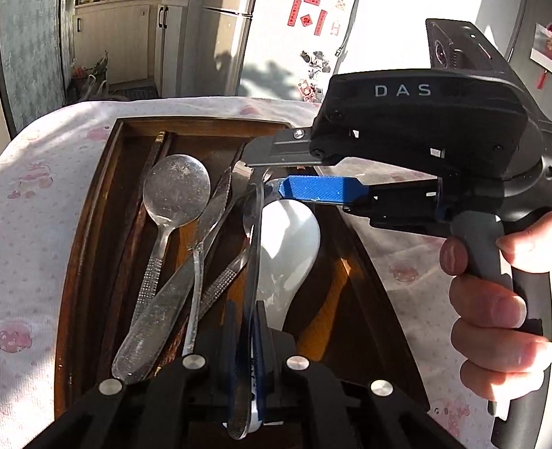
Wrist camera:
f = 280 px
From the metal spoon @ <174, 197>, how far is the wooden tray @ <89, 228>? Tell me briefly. Around 60 mm.
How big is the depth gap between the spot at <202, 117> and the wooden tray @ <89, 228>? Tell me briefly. I'd say 115 mm.
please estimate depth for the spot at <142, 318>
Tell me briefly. Its depth is about 113 mm.
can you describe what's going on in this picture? someone is holding a black gripper device over a dark wooden tray of cutlery on a table, in a sunlit room. the tray has metal utensils and a white spoon in it, and the gripper seems to be holding one of the utensils. in the background there are cabinets and a white door or fridge with red decorations on it.
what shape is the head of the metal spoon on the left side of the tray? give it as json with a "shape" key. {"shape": "round"}
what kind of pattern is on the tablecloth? faint pink print on white
